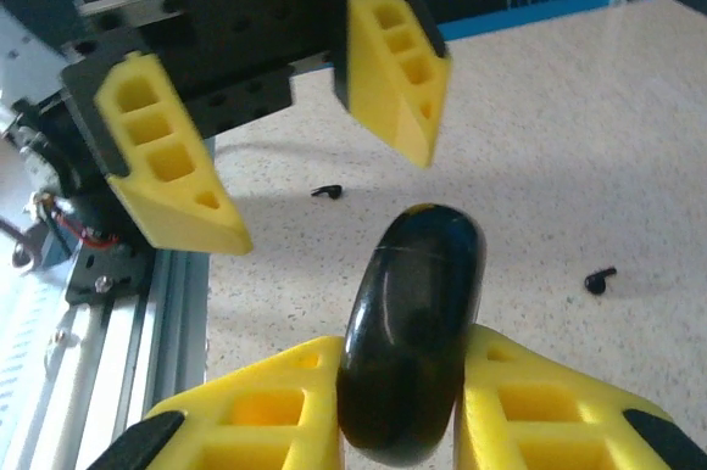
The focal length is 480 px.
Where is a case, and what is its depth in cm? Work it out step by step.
Pixel: (408, 337)
Endpoints: (348, 320), (466, 344)
Span in pixels = √((466 − 348)² + (344 − 320)²) = 120 px
Physical span ≈ 1.9 cm
Depth = focal length × physical span ÷ span in pixels = 480 × 1.9 ÷ 120 = 7.6 cm
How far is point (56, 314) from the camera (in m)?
0.406
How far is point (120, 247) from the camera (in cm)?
44.2
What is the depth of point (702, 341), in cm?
32.8
